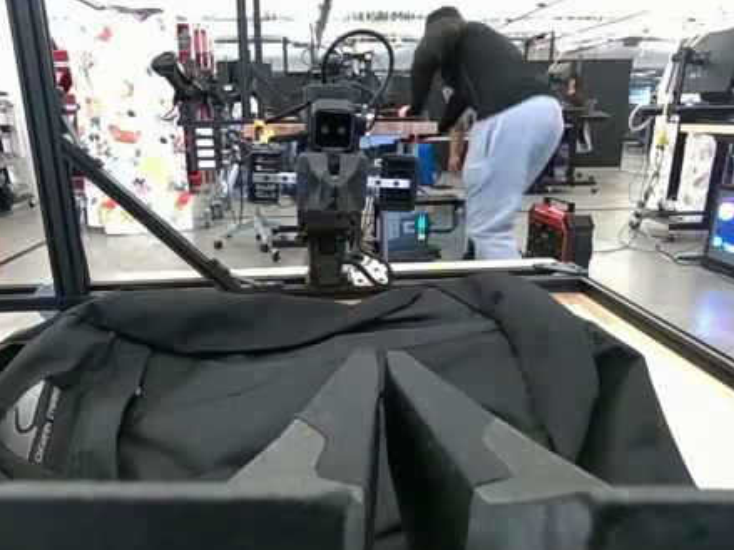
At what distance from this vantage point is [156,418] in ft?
1.10

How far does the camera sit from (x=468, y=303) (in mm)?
413

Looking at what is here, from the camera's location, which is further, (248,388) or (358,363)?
(248,388)

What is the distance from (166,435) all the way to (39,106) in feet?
1.62

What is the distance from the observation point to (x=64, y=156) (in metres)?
0.64

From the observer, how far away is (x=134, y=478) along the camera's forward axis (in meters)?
0.30

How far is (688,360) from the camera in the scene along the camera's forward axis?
553mm

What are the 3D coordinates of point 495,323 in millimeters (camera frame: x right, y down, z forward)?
(88, 33, 377)

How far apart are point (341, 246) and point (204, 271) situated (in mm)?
193

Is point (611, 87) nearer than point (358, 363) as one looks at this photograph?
No

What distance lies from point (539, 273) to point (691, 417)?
40.0 centimetres

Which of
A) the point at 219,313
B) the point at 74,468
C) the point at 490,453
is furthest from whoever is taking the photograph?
the point at 219,313

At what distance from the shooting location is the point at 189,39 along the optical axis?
379.4 cm

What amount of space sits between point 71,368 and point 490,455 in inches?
14.41

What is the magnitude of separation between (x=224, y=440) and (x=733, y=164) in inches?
164.22

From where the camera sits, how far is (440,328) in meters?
0.38

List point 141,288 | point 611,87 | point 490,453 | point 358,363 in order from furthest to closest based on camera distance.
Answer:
point 611,87 → point 141,288 → point 358,363 → point 490,453

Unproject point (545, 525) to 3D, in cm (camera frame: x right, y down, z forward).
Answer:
(1.4, 2.0, 4.4)

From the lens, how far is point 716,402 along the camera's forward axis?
0.47 metres

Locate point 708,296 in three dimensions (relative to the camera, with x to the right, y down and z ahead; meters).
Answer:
(1.886, 0.122, 3.099)

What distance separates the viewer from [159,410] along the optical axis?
34.6 centimetres
